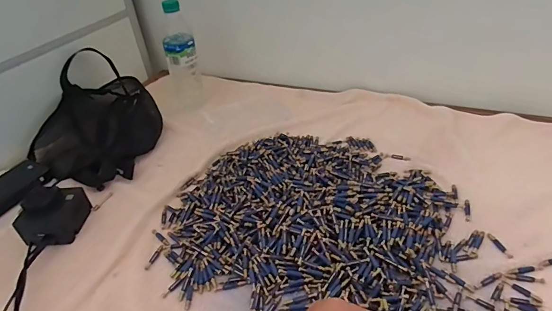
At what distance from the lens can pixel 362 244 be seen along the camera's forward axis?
46.2 cm

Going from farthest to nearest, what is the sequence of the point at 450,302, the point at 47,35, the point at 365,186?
the point at 47,35 > the point at 365,186 > the point at 450,302

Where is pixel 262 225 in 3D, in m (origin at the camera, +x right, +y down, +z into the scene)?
(-0.019, 0.094, 0.493)

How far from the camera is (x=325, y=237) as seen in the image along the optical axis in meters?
0.469

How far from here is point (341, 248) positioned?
18.13 inches

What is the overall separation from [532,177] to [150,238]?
0.557m

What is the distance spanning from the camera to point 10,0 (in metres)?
0.491

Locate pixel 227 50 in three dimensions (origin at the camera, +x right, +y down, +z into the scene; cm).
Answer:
(-10.7, -23.2, 80.9)

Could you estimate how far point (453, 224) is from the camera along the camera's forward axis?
1.604ft

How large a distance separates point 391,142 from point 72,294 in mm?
531

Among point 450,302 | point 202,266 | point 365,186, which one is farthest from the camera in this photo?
point 365,186

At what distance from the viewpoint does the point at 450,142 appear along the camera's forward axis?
24.61 inches

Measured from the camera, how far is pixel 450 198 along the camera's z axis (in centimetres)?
52.5

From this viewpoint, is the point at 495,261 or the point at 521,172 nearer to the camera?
the point at 495,261

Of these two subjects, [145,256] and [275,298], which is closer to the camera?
[275,298]

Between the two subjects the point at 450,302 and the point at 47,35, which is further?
the point at 47,35

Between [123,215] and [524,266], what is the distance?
0.538 meters

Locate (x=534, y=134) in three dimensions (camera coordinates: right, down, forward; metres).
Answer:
(0.434, -0.035, 0.618)

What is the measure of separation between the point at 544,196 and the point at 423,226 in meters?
0.181

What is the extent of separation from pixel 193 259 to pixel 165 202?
0.426 feet

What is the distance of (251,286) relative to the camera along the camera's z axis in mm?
437

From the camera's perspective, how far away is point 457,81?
2.581 feet

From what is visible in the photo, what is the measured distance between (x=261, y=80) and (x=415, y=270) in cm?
54.5
